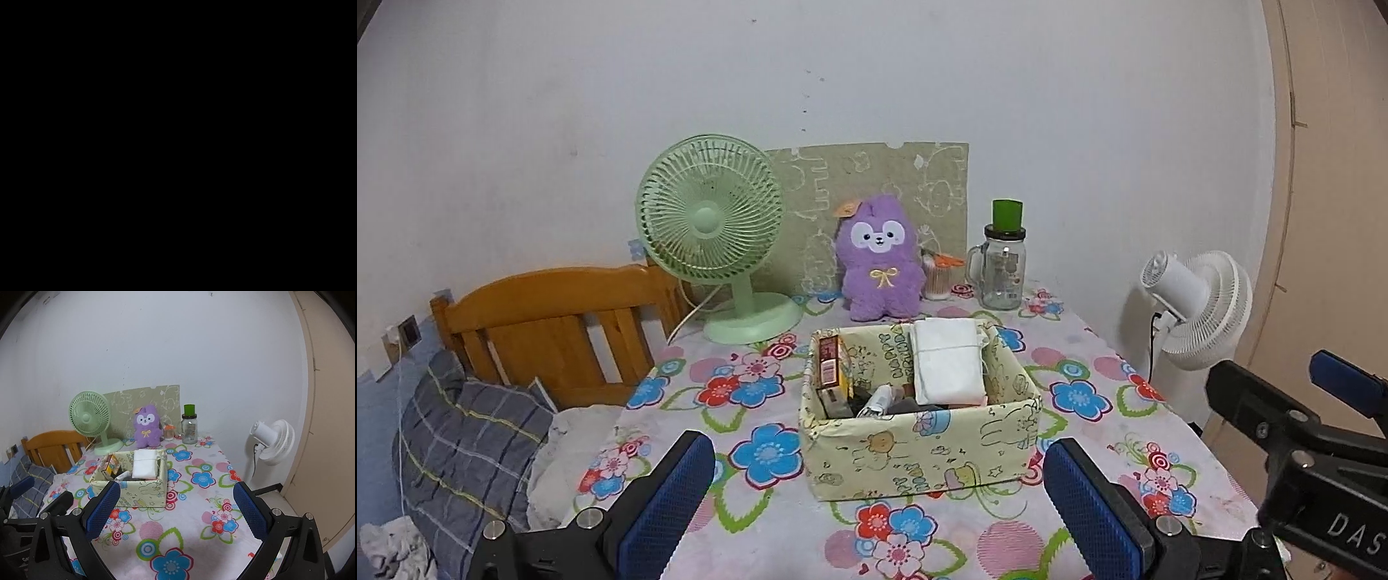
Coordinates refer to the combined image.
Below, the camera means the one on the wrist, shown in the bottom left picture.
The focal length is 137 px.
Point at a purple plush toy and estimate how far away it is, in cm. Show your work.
Position in the image: (146, 426)
Edges: (134, 426), (159, 426)
Span in the image = 159 - 134 = 25 px
Actual span: about 12.7 cm
Depth = focal length * actual span / span in the image = 137 * 12.7 / 25 = 69.6 cm
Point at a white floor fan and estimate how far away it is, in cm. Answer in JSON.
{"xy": [273, 442], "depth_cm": 62.6}
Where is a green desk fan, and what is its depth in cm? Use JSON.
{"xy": [93, 421], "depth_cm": 50.2}
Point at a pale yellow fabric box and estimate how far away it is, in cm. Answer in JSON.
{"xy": [141, 493], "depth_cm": 30.3}
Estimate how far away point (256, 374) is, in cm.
66.2
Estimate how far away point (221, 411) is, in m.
0.752
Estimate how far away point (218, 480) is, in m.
0.420
